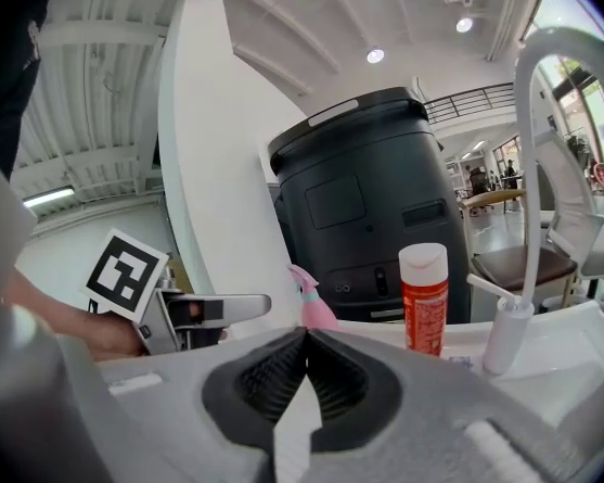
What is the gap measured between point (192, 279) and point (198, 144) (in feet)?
1.17

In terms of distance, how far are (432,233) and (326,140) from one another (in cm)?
37.9

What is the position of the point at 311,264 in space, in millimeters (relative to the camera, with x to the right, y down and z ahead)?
(31, 73, 518)

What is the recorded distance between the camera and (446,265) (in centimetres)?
15.2

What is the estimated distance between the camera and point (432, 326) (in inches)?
6.41

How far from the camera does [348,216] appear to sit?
436 mm

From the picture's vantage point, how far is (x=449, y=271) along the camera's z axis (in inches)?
14.11

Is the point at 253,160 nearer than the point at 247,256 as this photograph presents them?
No

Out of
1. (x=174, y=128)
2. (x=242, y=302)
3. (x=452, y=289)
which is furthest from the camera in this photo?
(x=452, y=289)

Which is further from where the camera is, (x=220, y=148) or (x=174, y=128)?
(x=220, y=148)

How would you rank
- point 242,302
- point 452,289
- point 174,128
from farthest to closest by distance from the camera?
point 452,289
point 174,128
point 242,302

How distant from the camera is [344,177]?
16.58 inches

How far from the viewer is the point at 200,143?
32.6cm

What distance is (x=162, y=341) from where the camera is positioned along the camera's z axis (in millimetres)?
103

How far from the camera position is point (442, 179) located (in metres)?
0.34

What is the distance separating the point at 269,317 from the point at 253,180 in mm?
376

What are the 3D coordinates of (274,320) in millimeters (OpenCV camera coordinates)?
(-74, 214, 414)

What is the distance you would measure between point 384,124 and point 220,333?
0.55m

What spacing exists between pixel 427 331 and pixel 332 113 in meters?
0.47

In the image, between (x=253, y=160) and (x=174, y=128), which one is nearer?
(x=174, y=128)

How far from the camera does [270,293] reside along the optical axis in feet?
1.38

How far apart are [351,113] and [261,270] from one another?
0.45m

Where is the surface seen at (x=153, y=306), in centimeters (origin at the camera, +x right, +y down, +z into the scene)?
(-12.6, 5.4, 10.5)
